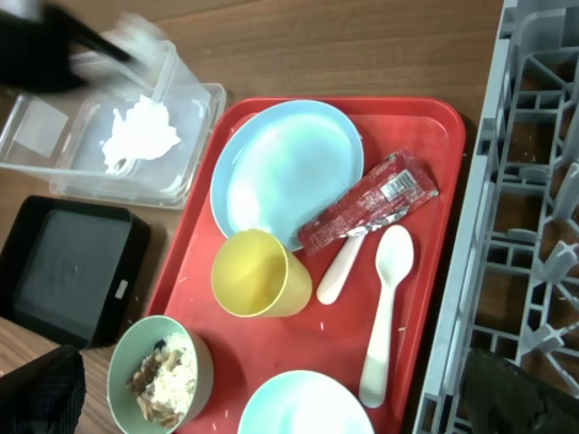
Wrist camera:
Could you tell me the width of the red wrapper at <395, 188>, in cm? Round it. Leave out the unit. 4
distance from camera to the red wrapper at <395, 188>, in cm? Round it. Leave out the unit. 37
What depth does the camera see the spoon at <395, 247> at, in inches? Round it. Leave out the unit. 14
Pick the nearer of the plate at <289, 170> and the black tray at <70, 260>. plate
